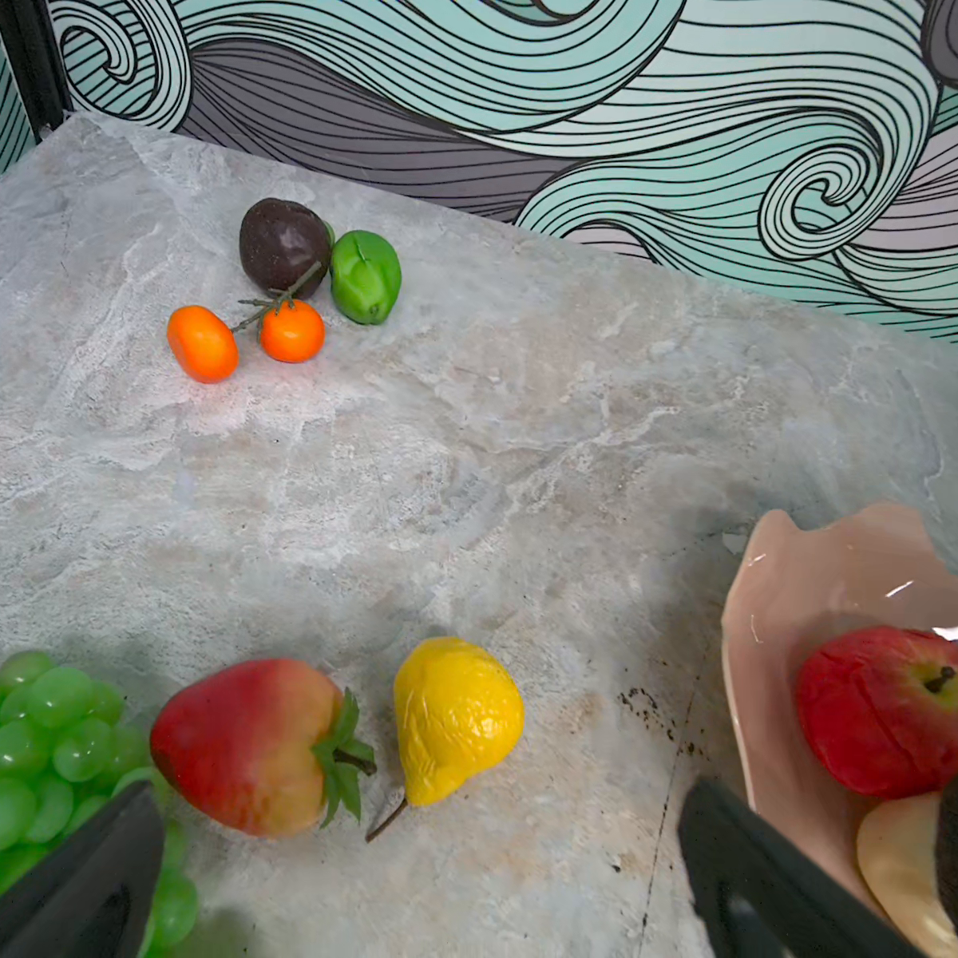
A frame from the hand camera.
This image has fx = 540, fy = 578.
Imagine walking toward the camera from a point far beyond both objects along its line of sight. Which would you reach second, the dark purple fruit at pixel (285, 237) or the yellow fruit at pixel (456, 690)? The yellow fruit.
Would the dark purple fruit at pixel (285, 237) lead if the yellow fruit at pixel (456, 690) and the dark purple fruit at pixel (285, 237) got reeled in toward the camera together? No.
Going sideways from the right border of the picture to the yellow fruit at pixel (456, 690), would the path cross the red fruit at pixel (903, 710)'s horizontal position? Yes.
If the picture were rotated 270 degrees clockwise, would the red fruit at pixel (903, 710) appear above or below the dark purple fruit at pixel (285, 237)? Above.
If the yellow fruit at pixel (456, 690) is pushed straight away from the dark purple fruit at pixel (285, 237), which way does the yellow fruit at pixel (456, 690) slide in the image, right or left? Right.
